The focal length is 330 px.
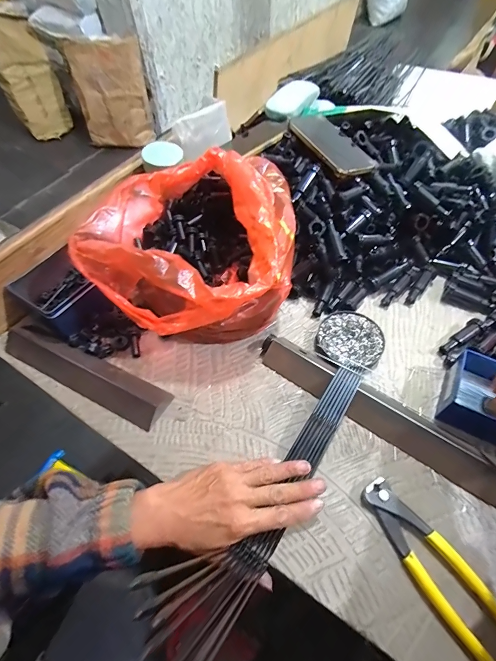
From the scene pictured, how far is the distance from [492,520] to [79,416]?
0.452 meters

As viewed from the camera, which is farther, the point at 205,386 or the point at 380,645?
the point at 205,386

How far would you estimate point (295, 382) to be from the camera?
410mm

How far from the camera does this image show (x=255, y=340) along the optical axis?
17.60 inches

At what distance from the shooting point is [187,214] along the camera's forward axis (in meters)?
0.501

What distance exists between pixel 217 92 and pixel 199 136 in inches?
4.91

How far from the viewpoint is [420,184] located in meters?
0.483

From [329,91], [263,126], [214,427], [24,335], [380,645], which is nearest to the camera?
[380,645]

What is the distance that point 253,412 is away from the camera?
0.388 m

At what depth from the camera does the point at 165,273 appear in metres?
0.352

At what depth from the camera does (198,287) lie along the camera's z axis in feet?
1.132

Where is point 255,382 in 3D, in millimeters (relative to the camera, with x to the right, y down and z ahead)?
(9, 65, 411)

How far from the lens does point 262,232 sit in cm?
37.8

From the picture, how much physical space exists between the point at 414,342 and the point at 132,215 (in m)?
0.464

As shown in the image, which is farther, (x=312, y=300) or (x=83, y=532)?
(x=312, y=300)

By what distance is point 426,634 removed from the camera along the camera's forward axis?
27.3 cm

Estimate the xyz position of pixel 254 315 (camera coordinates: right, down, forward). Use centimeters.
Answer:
(0.8, -1.8, 40.7)

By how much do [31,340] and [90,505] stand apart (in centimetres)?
23.8

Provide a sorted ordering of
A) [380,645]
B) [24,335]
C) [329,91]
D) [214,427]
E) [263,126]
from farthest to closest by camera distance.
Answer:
[329,91] → [263,126] → [24,335] → [214,427] → [380,645]

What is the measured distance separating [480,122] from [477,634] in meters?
0.804

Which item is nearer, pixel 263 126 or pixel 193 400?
pixel 193 400

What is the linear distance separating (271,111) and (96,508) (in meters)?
0.691

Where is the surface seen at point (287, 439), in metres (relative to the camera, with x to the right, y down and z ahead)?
(0.045, 0.122, 0.368)
